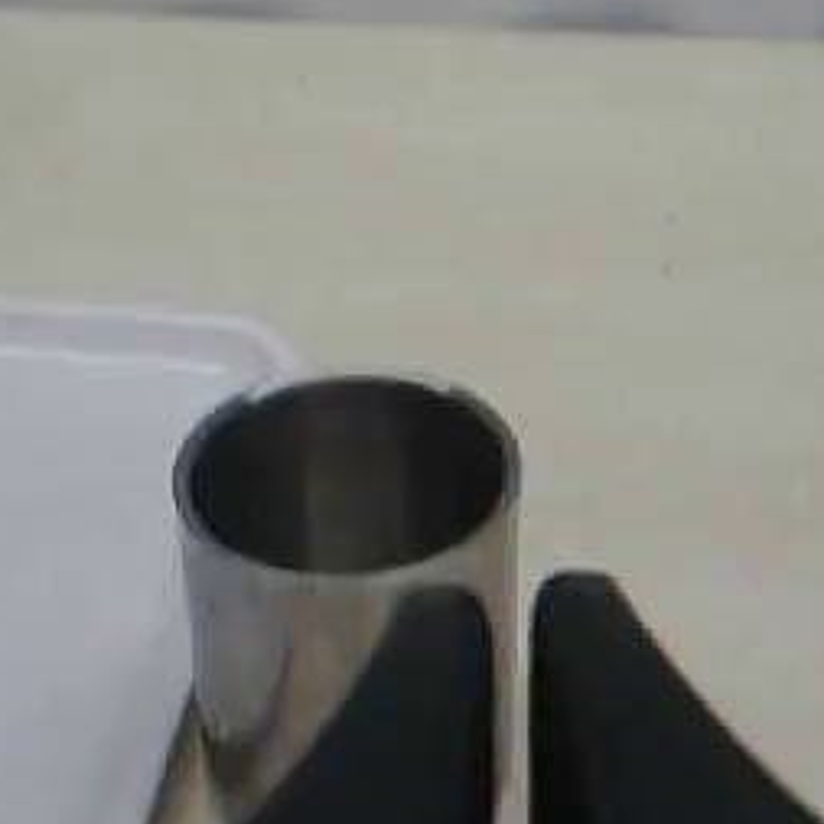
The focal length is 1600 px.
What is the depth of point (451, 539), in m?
0.361
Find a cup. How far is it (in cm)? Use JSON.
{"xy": [330, 493], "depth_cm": 37.2}
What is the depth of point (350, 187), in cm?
58.0
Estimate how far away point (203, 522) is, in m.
0.335
